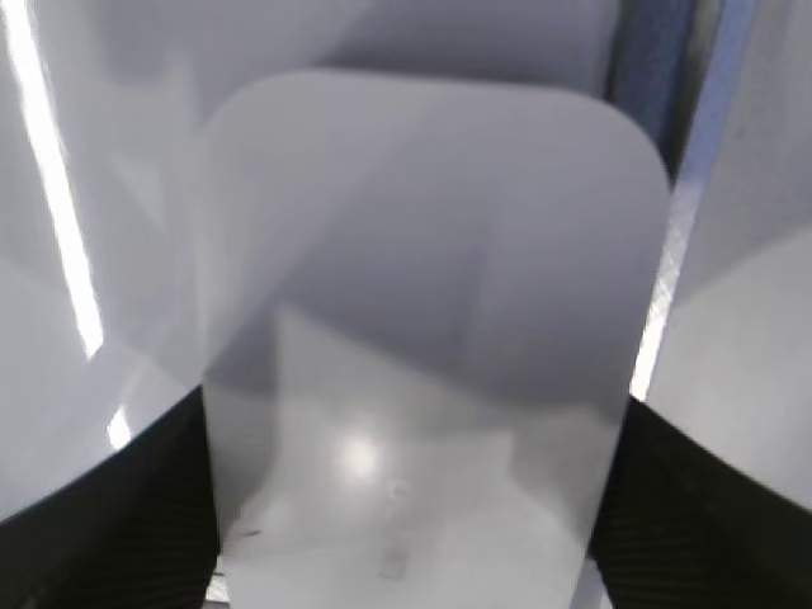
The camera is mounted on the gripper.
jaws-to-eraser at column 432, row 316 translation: right by 0.4 cm, up by 3.3 cm, back by 2.4 cm
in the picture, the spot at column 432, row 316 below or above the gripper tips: above
